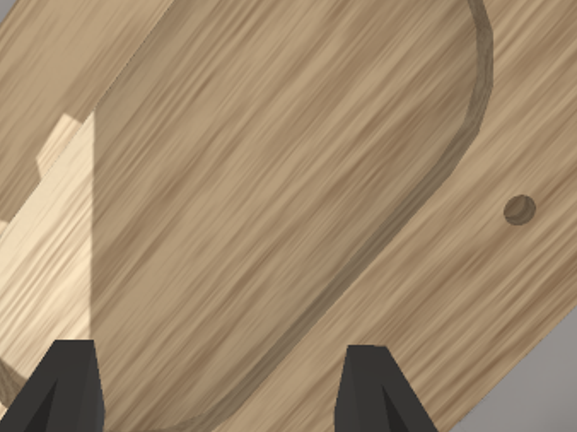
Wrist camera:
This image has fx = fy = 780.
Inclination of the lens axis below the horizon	71 degrees
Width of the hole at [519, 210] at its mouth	0.2 inches
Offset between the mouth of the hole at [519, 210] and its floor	0.2 inches
